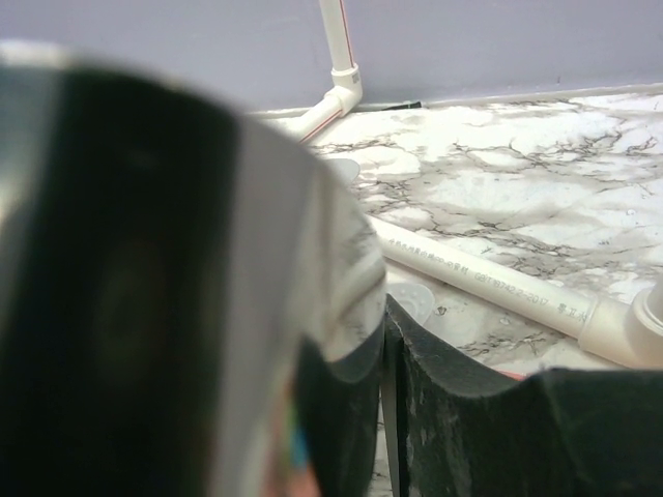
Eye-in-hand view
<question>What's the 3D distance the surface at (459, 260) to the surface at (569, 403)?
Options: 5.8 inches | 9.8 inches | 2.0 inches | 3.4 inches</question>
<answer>9.8 inches</answer>
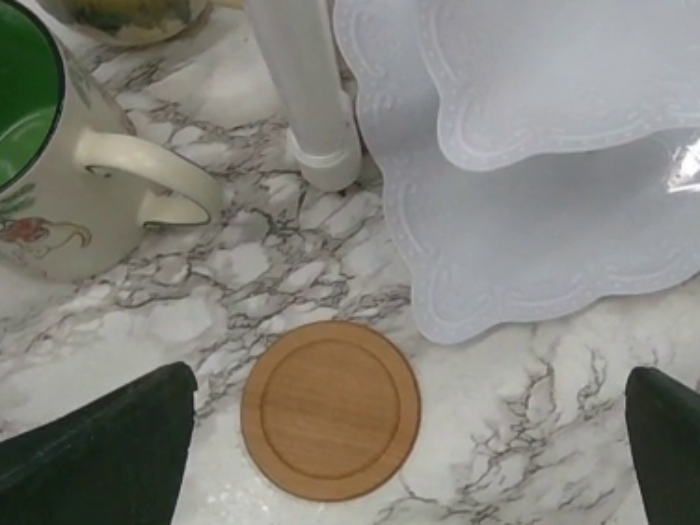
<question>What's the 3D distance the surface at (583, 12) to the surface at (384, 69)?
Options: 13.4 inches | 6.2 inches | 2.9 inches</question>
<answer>6.2 inches</answer>
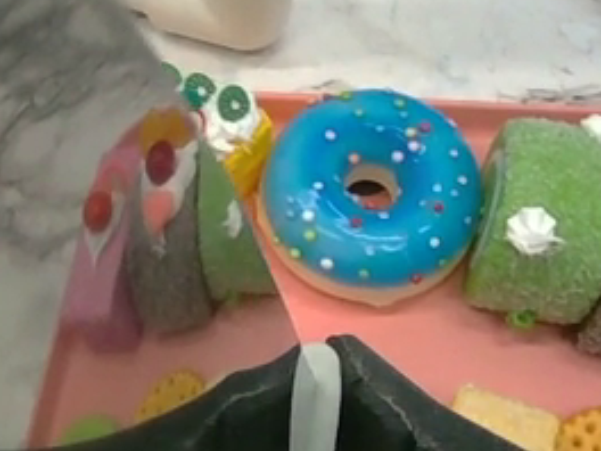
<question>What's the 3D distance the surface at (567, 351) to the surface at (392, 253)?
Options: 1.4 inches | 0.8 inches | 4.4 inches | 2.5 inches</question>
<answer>2.5 inches</answer>
